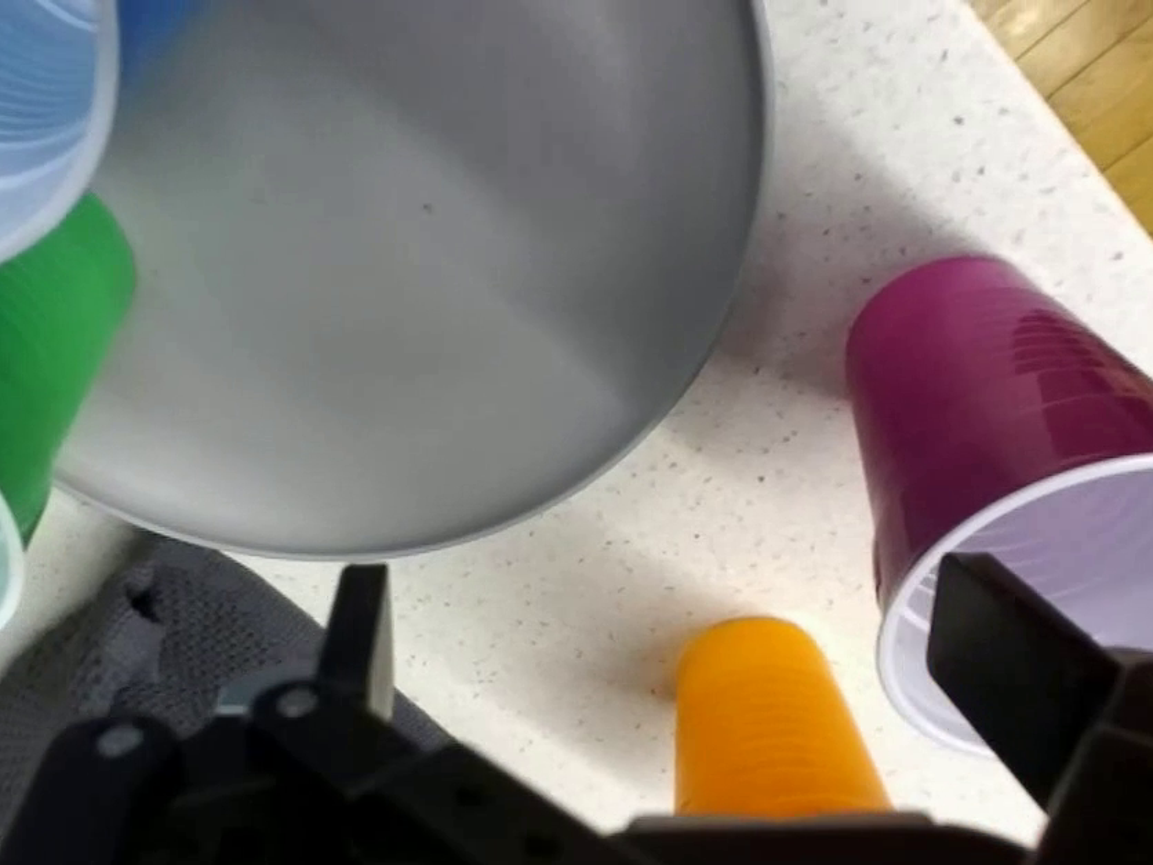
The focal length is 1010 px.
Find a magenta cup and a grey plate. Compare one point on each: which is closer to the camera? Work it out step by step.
Magenta cup: at (1043, 464), depth ~ 19.3 cm
Grey plate: at (429, 188), depth ~ 27.9 cm
Comparison: 19.3 < 27.9
Closer to the camera: magenta cup
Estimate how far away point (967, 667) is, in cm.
15.2
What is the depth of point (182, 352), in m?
0.317
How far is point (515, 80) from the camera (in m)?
0.260
